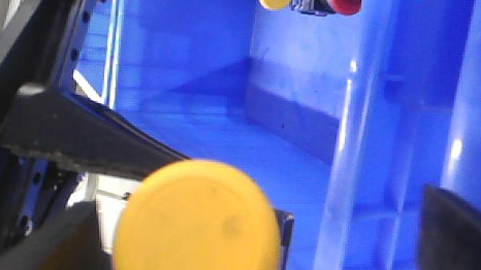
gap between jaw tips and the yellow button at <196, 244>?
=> about 24 mm
